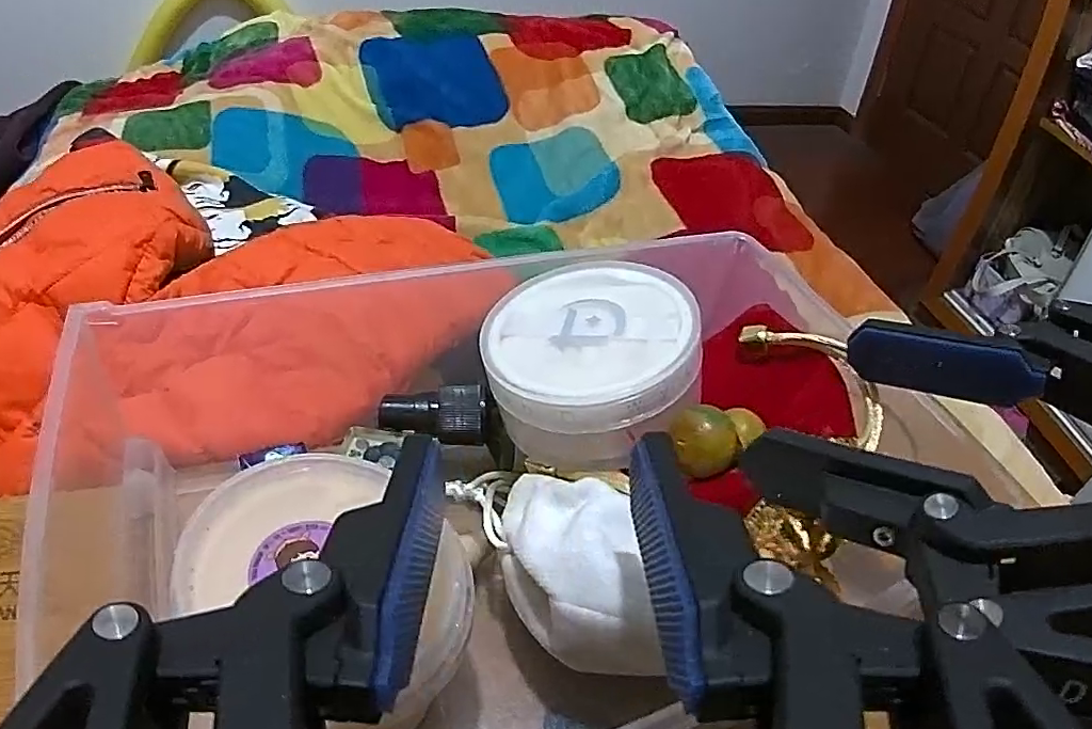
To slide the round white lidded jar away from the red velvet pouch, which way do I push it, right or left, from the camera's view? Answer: left
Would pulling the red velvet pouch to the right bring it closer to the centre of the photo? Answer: no
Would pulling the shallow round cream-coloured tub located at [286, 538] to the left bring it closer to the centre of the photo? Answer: no
